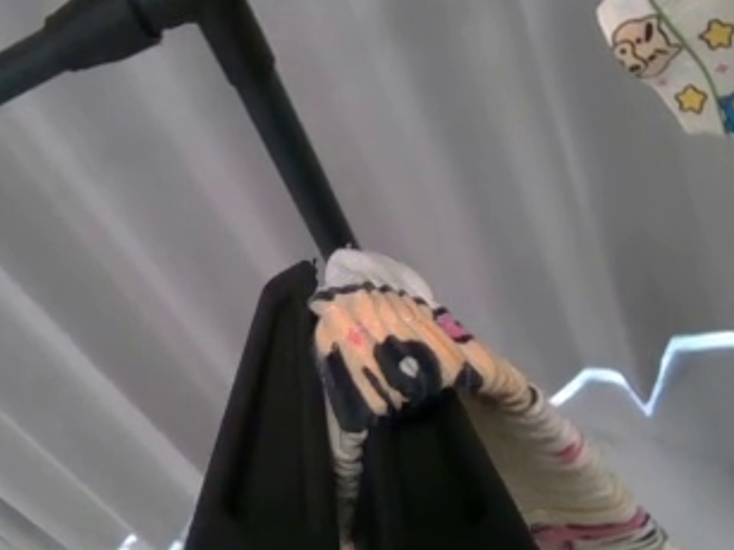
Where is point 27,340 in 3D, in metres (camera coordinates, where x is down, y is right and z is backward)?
(0.103, -0.531, -1.149)

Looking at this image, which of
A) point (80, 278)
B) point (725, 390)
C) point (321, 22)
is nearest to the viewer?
point (321, 22)

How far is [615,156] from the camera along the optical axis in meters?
1.11

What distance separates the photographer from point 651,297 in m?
1.29

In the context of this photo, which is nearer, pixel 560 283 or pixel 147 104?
pixel 147 104

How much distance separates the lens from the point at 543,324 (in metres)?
1.31

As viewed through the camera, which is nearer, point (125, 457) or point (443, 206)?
point (443, 206)

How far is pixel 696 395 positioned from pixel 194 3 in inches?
48.53

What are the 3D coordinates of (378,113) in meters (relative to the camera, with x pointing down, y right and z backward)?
(-0.207, 0.012, -1.019)

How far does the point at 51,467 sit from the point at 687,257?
1112 millimetres

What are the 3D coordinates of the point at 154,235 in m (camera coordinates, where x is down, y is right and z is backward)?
(-0.056, -0.307, -1.087)

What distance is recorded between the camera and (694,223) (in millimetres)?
1214

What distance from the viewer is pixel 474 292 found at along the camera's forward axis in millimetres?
1245

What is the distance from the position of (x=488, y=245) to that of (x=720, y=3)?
0.65 m

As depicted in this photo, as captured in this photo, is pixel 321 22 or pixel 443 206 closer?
pixel 321 22

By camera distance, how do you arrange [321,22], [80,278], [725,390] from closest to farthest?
[321,22]
[80,278]
[725,390]

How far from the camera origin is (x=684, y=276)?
4.181 feet

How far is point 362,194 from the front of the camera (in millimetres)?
1098

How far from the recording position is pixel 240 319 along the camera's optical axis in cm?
119.8

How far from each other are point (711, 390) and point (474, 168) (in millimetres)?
585

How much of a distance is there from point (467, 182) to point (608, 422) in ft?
1.72

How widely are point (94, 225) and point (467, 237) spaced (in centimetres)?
54.3

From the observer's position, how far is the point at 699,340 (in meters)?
1.37
